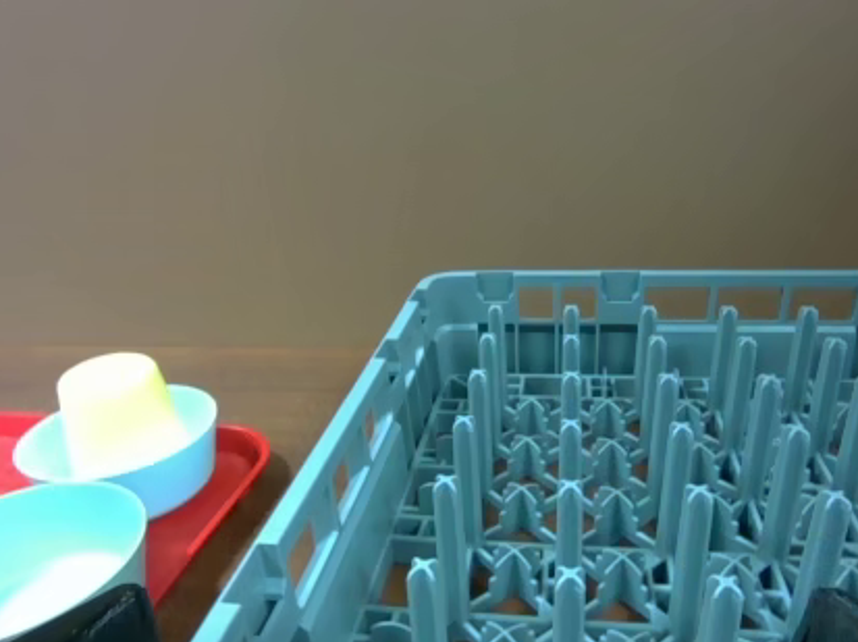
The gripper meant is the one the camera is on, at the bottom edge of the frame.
- Moving forward 8 cm along where it's aimed, does the hand stay short of the pale blue bowl located at 1,572? Write 1 for yes and 0 for no.
- 1
- left/right distance from the fingertips to the pale blue bowl located at 1,572
No need to be exact.
- left 25 cm
- distance from fingertips to the rack located at 694,541? No need to be exact.
- 21 cm
